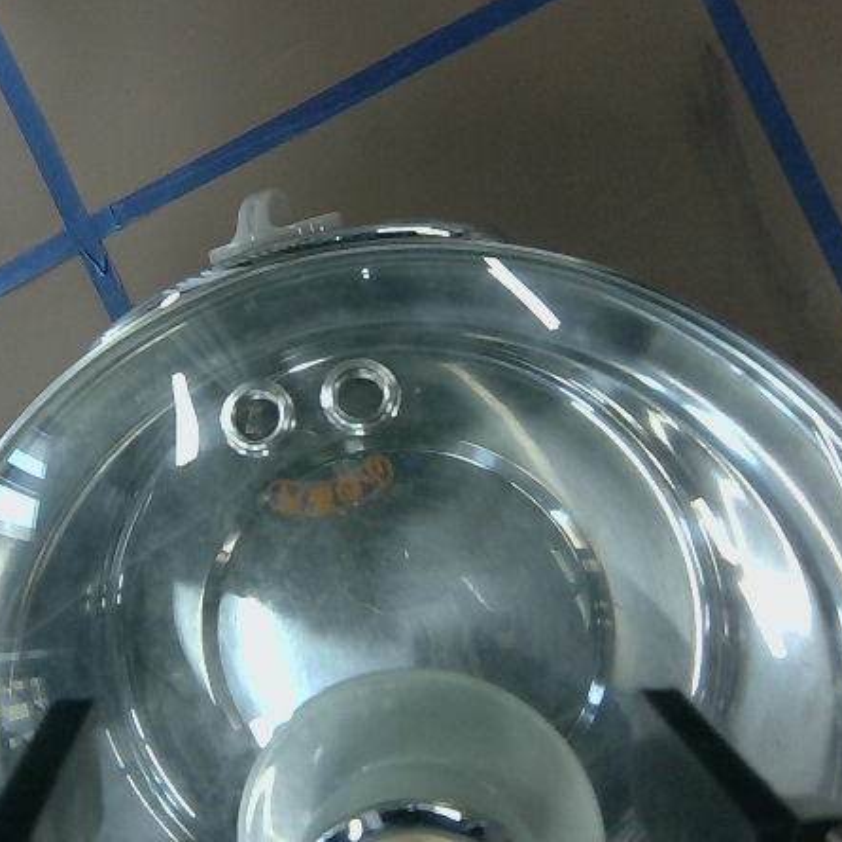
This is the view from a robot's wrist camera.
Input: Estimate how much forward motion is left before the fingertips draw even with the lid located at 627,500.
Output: 6.5 centimetres
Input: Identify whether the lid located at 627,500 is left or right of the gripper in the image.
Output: right
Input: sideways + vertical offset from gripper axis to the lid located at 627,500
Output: right by 7.3 centimetres / up by 2.4 centimetres
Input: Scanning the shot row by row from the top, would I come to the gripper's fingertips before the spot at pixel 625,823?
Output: yes
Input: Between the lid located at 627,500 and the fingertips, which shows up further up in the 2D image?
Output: the lid located at 627,500
